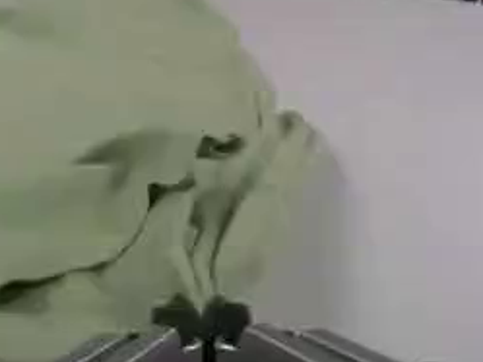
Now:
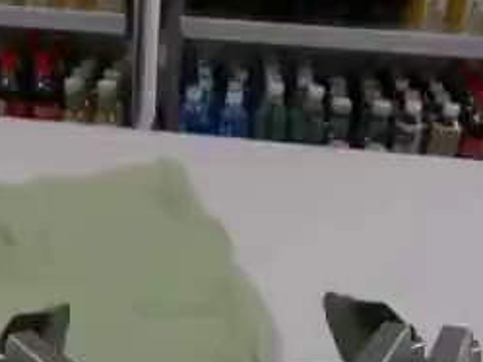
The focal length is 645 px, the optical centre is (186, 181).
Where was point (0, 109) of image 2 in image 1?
out of view
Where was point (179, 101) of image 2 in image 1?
out of view
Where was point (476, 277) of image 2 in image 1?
[447, 74]
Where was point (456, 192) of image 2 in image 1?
[442, 19]
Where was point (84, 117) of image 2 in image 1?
out of view
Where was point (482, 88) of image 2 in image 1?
out of view
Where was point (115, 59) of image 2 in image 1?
out of view
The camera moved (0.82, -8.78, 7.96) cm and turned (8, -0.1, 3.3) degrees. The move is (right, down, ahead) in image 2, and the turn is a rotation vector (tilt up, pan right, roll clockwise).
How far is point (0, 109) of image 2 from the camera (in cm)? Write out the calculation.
Same point in image 1: out of view, so can't triangulate
Depth ~ 136.8 cm
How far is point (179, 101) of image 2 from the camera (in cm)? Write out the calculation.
Same point in image 1: out of view, so can't triangulate
Depth ~ 131.4 cm
